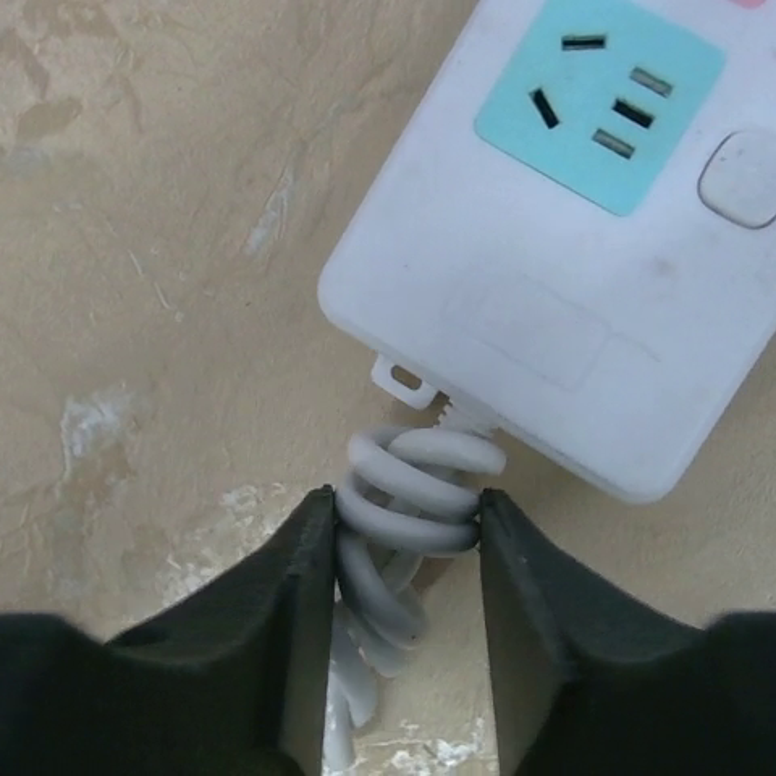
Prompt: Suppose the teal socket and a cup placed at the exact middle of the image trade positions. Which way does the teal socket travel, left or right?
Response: left

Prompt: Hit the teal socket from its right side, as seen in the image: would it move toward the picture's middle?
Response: yes

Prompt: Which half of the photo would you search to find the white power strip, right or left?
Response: right

